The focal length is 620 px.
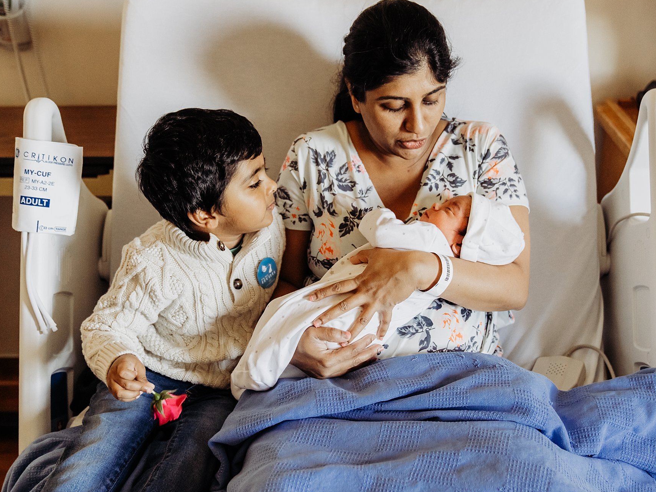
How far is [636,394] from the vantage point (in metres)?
1.09

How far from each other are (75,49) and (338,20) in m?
0.88

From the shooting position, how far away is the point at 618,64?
182cm

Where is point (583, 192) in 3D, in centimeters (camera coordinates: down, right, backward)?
(-13, 63, -151)

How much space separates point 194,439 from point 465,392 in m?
0.52

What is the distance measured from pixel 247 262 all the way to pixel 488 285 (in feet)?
1.65

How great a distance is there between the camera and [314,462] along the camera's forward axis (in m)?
0.98

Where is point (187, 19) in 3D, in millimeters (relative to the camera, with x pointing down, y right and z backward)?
(-578, -358, -1584)

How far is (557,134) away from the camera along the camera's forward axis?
1.52m

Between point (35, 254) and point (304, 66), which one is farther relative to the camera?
point (304, 66)

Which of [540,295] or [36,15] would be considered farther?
[36,15]

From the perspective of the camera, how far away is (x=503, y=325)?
4.79 ft

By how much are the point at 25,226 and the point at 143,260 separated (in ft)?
0.87

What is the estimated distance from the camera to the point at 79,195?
57.2 inches

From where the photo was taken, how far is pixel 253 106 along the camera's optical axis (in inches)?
63.1

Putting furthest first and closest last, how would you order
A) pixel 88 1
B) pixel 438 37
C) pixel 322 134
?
pixel 88 1 > pixel 322 134 > pixel 438 37

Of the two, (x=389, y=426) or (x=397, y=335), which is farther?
(x=397, y=335)

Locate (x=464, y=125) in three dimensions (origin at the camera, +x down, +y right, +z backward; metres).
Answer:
(-0.28, 0.31, -1.40)

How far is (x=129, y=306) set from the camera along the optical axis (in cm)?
125

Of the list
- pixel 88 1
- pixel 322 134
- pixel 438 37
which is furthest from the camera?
pixel 88 1

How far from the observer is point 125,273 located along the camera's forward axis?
127cm

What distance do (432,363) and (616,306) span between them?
1.90ft

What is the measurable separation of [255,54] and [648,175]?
100 centimetres
